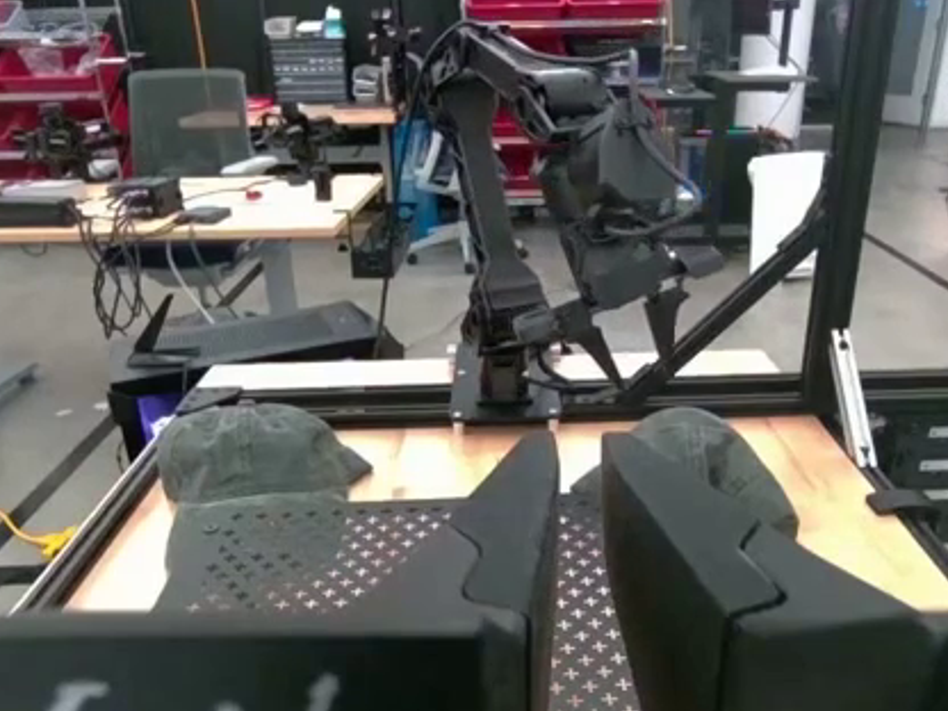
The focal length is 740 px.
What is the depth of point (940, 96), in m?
5.192
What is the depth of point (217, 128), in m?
2.839
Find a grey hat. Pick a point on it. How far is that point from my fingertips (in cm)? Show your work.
Where the fingertips would meet: pixel (585, 471), depth ≈ 11.0 cm
Grey hat: pixel (254, 450), depth ≈ 67.6 cm
Forward = object depth − fingertip depth = 67.6 − 11.0 = 56.6 cm
Right of the fingertips ≈ -25.1 cm
Down from the fingertips ≈ 8.0 cm
Distance = √(forward² + right² + down²) = √(56.6² + (-25.1)² + 8.0²) = 62.4 cm
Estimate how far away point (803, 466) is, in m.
0.762
